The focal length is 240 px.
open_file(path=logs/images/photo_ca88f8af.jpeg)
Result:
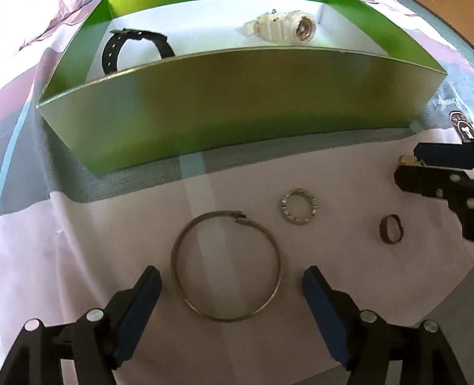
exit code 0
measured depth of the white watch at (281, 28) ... 19.6 centimeters
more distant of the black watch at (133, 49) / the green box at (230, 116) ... The black watch
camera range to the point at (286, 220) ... 13.3 centimeters
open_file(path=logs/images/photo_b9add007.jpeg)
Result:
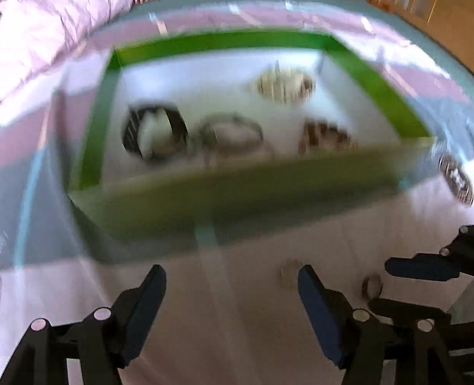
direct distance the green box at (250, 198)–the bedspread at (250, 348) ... 10.1 centimeters
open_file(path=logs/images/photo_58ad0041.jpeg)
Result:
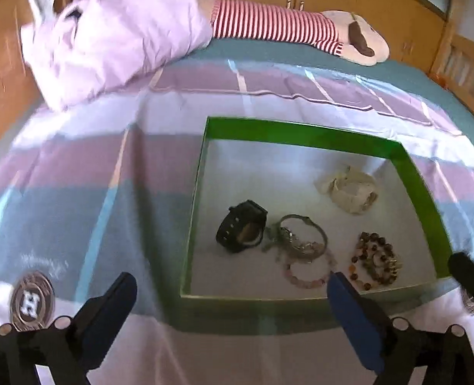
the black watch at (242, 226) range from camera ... 19.2 centimeters
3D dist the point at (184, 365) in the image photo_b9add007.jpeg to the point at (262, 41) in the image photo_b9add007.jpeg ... 33.1 centimeters
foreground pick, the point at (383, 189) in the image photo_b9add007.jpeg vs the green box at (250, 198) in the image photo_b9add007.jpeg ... The green box at (250, 198) in the image photo_b9add007.jpeg
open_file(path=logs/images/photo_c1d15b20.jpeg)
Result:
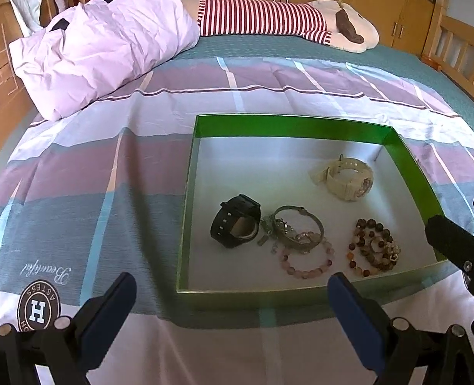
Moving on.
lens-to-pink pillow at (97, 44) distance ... 39.2 centimeters
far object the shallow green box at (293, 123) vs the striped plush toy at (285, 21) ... The striped plush toy
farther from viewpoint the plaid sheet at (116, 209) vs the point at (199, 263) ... The plaid sheet at (116, 209)
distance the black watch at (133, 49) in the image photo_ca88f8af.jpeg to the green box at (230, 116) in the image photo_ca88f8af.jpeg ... 18.5 centimeters
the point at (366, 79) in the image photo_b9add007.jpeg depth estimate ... 21.7 centimeters
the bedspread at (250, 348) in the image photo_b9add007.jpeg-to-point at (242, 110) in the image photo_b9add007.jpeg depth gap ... 11.6 centimeters
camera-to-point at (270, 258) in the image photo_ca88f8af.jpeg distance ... 12.3 centimeters
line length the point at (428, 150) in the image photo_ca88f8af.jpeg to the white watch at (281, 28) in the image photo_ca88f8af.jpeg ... 17.9 centimeters
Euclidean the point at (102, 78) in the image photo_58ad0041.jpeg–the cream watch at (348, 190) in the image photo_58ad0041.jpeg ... 52.0 centimeters
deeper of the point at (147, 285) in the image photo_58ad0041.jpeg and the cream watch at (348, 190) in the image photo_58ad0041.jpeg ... The cream watch at (348, 190) in the image photo_58ad0041.jpeg
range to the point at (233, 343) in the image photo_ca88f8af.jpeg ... 10.2 centimeters
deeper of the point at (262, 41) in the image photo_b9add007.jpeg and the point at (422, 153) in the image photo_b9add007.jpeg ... The point at (262, 41) in the image photo_b9add007.jpeg
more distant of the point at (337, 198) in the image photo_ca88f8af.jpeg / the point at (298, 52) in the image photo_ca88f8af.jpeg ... The point at (337, 198) in the image photo_ca88f8af.jpeg
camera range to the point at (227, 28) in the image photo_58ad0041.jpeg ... 73.5 centimeters
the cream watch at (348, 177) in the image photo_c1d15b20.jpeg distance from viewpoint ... 28.2 centimeters
